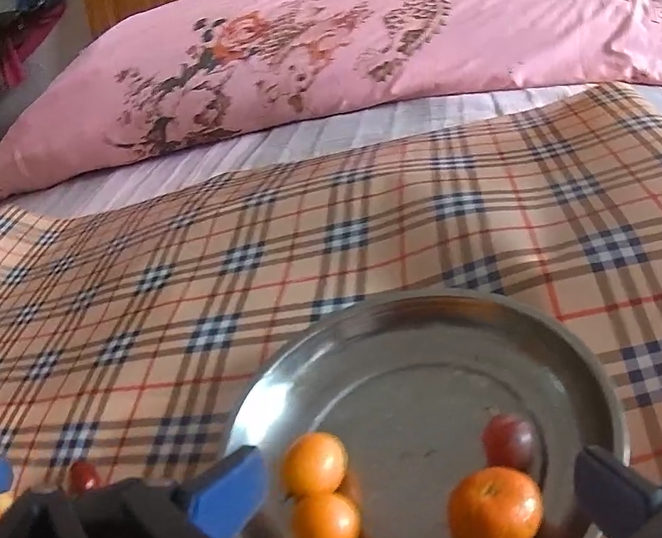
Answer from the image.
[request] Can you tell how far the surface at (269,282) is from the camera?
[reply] 44.0 cm
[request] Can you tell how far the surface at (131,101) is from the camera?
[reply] 83.8 cm
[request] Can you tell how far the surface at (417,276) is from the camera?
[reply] 38.3 cm
